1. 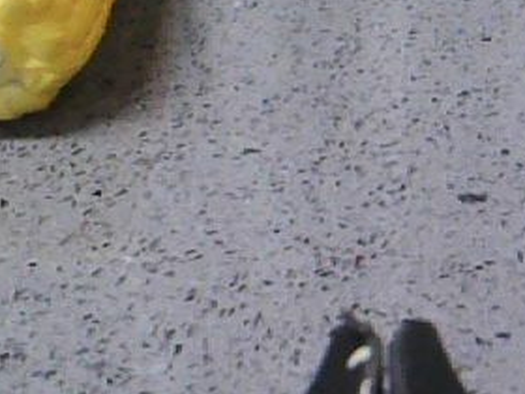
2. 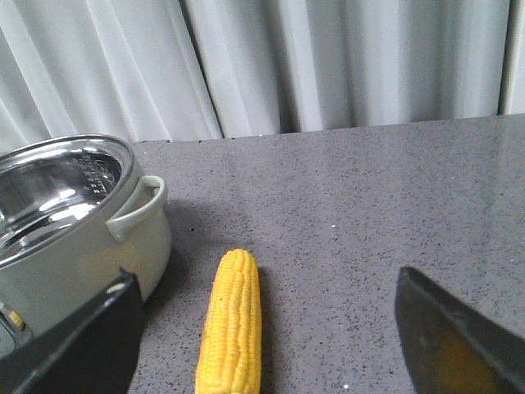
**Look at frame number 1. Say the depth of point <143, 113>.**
Around 0.239 m.

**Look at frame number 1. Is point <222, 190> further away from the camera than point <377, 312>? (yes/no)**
Yes.

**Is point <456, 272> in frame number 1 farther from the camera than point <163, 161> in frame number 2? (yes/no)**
No.

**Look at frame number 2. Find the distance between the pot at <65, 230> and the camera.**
Around 0.322 m.

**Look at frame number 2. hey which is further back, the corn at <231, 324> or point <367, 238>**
Point <367, 238>.

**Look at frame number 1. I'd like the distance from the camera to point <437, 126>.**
Around 0.218 m.

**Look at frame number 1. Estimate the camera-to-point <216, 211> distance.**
Around 0.207 m.

